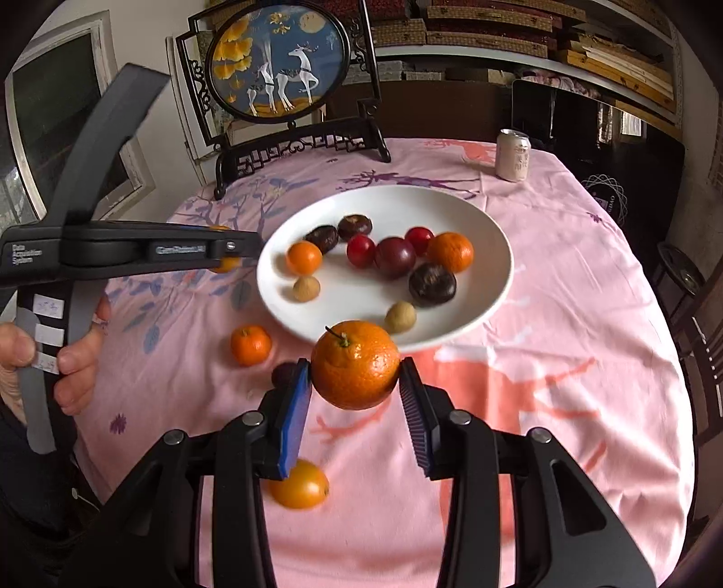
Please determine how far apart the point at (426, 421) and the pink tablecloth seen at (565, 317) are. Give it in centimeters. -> Just about 21.8 centimeters.
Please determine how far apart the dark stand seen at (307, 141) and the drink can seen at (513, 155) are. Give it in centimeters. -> Just about 42.9 centimeters.
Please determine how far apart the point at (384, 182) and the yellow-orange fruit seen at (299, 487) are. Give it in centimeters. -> Just about 43.3 centimeters.
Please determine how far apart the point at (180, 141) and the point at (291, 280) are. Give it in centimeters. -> Just about 145.4 centimeters.
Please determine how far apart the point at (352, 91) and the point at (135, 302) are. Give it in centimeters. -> Just about 122.7 centimeters.
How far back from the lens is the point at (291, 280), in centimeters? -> Estimated at 28.1 centimeters.
